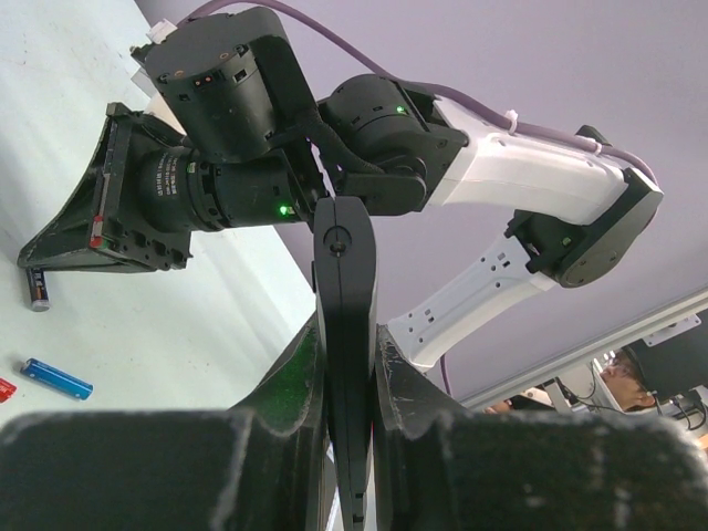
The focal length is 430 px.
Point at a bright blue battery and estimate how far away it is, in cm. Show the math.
Location: (35, 370)
Opposite edges: (24, 364), (89, 394)
Span in pixels = sqrt((89 - 24)**2 + (394 - 364)**2) = 72 px
Actual span ~ 4.3 cm
Depth = focal length * actual span / span in pixels = 430 * 4.3 / 72 = 25.7 cm
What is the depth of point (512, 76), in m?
0.740
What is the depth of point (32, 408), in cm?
25.6
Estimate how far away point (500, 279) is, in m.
0.445
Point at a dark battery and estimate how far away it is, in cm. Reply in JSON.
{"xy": [35, 276], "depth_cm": 29.7}
